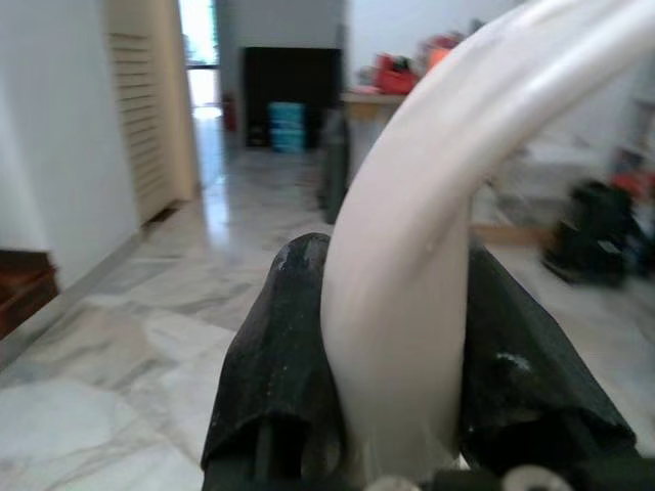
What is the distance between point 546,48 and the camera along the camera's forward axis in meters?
0.063

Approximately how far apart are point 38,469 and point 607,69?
3.728ft

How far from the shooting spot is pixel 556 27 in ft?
0.208

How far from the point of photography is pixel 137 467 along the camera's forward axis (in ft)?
2.836

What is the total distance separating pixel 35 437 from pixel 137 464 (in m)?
0.258

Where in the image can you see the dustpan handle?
(409, 257)

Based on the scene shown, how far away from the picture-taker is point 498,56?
6.7 cm

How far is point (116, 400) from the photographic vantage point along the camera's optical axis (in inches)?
40.03

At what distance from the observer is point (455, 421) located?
0.064 meters

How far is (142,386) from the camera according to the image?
1.065m

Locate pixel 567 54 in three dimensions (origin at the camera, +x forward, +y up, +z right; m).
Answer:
(0.061, 0.027, 0.036)

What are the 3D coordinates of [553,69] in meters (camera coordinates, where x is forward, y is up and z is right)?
(0.062, 0.025, 0.034)

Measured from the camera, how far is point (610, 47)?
0.061m

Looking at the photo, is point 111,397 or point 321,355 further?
point 111,397

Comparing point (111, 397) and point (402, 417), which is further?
point (111, 397)
